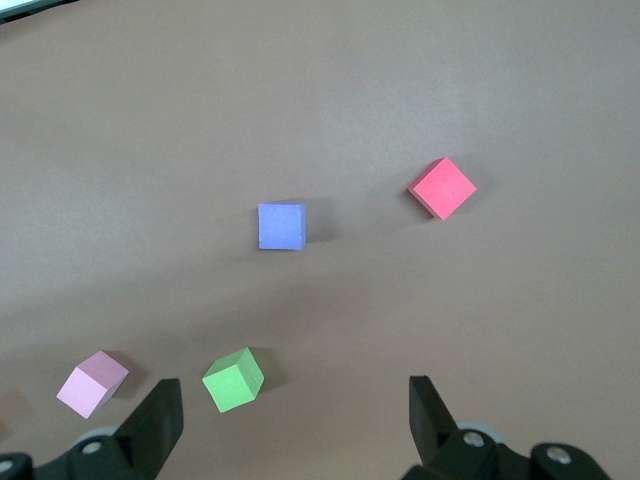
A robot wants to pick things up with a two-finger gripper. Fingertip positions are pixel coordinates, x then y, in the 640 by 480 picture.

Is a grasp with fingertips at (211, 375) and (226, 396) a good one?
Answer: No

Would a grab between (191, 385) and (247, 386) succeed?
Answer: No

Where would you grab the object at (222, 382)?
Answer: [[208, 363], [260, 394]]

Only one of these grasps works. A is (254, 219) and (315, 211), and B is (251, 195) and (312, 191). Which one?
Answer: A

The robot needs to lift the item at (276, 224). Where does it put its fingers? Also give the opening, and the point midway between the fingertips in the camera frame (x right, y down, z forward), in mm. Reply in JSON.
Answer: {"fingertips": [[257, 224], [312, 225]], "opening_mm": 80, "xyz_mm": [-55, -24, 563]}

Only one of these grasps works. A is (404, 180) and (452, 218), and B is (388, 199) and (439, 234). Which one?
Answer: A

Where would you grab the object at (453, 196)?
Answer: [[417, 209], [461, 167]]

